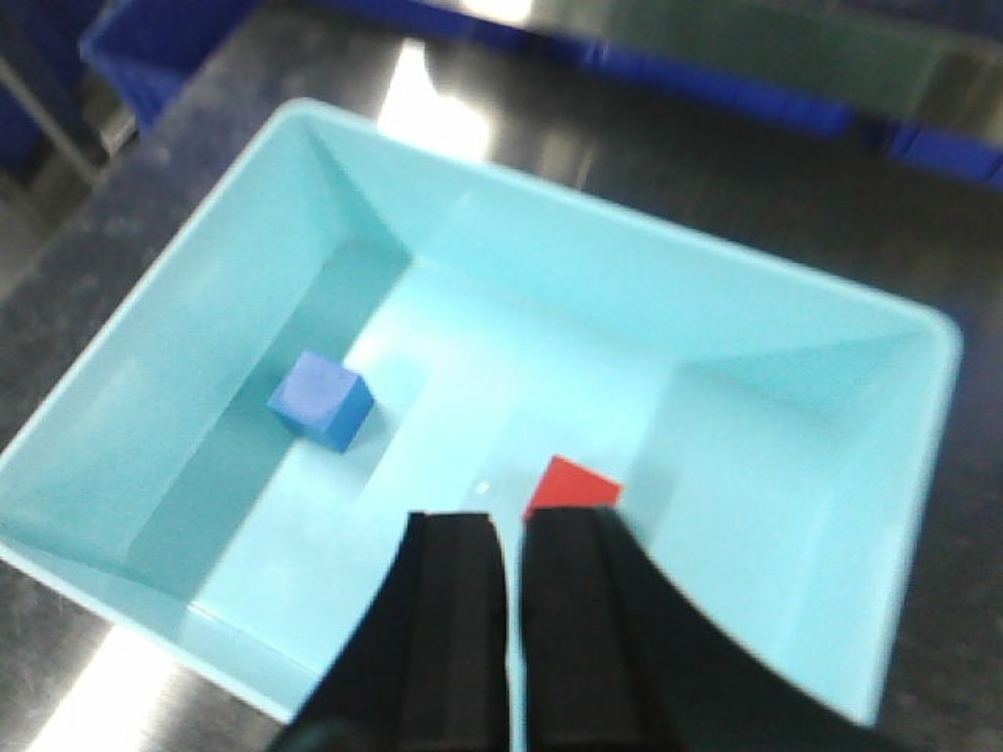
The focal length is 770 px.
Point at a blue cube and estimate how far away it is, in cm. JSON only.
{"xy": [322, 400], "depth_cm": 37.3}
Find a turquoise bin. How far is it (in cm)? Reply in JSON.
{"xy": [524, 320], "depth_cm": 43.1}
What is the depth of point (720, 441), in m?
0.394
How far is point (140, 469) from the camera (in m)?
0.368
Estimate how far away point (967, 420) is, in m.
0.401
